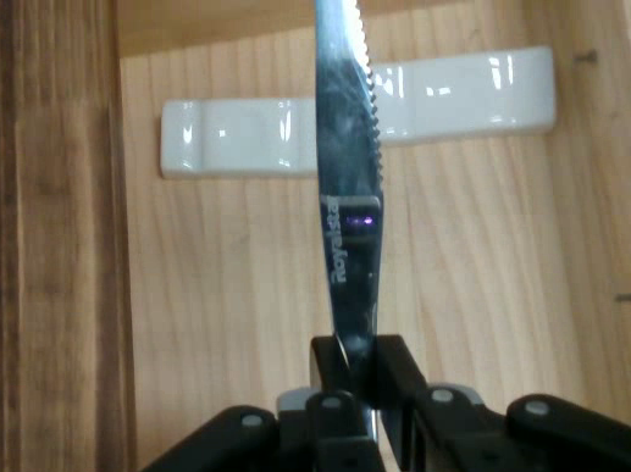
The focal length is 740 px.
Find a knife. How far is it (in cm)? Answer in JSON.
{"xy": [349, 183], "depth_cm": 18.3}
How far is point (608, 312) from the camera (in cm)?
38.4
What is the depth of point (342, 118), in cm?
17.8
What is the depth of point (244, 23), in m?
0.453
